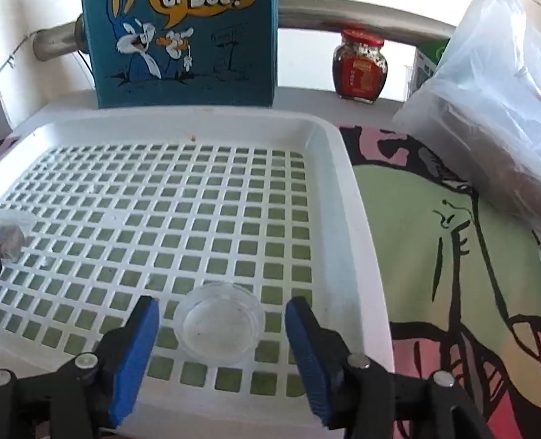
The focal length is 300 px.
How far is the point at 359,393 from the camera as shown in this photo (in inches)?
2.56

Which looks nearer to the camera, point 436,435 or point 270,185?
point 436,435

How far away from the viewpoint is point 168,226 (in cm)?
18.6

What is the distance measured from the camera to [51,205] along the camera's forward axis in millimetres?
194

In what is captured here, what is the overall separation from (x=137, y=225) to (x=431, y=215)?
0.224 meters

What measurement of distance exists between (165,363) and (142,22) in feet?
1.291

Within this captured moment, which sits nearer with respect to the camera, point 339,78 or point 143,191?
point 143,191

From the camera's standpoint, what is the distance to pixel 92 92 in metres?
0.424

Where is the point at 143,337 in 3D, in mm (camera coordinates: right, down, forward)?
(-40, 38, 86)

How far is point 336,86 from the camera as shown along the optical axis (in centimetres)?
42.1

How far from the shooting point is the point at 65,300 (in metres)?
0.136

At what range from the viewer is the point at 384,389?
0.065 m

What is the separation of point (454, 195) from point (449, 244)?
0.074 meters

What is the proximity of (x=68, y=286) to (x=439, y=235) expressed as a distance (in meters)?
0.258

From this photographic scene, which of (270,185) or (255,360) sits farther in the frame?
(270,185)

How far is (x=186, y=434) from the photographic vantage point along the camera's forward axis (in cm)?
8.0

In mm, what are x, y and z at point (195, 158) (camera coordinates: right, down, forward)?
(-62, -52, 245)
